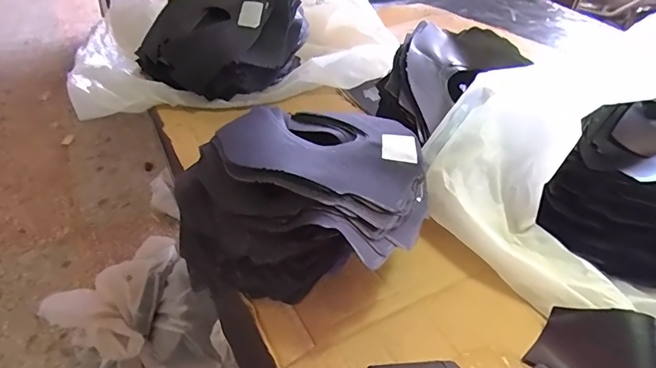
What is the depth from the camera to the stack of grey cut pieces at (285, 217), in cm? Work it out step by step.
Edge pixels: (176, 201), (427, 201)
Physical size across the view: about 24.8 cm
Size in pixels = 427 - 176 = 251 px
Focal length: about 430 px
Depth = focal length * physical size / size in pixels = 430 * 24.8 / 251 = 42.5 cm
